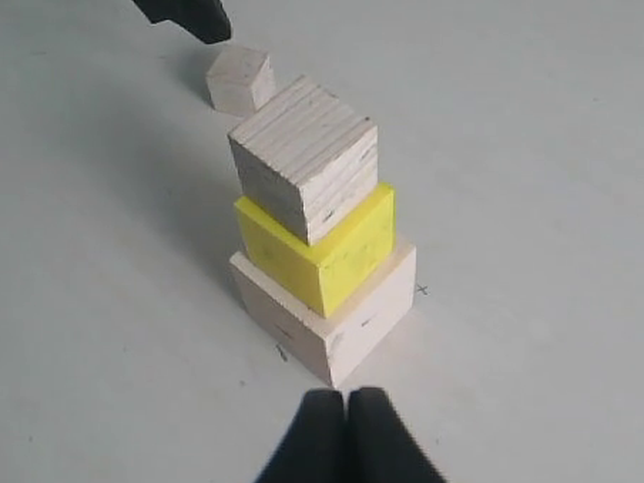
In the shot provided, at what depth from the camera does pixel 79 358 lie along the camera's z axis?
1.601 ft

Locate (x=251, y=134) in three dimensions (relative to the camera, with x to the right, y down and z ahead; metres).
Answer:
(-0.033, -0.050, 0.327)

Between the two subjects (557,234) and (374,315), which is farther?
(557,234)

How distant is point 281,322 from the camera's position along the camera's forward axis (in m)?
0.437

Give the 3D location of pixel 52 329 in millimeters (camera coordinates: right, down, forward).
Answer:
(-190, 62, 501)

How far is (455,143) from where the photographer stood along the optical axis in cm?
56.0

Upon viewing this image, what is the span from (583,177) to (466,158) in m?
0.088

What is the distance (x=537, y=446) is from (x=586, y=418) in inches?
1.44

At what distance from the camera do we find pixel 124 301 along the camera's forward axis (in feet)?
1.668

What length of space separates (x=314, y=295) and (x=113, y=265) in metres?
0.210

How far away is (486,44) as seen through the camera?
0.615m

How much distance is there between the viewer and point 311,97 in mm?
336

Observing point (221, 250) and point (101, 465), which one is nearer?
point (101, 465)

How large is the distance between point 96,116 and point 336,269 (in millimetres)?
336

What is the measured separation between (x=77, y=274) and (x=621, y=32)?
49.4 centimetres

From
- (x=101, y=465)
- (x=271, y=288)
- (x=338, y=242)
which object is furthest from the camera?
(x=101, y=465)

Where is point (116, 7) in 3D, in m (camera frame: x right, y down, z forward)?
(-0.196, -0.222, 0.679)

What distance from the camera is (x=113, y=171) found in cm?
57.3

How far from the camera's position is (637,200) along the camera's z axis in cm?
51.7

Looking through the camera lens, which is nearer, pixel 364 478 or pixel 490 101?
pixel 364 478

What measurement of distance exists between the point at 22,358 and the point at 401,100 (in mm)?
351

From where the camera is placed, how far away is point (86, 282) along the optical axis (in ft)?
1.703

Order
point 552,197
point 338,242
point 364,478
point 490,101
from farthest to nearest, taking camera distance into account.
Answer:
point 490,101, point 552,197, point 338,242, point 364,478
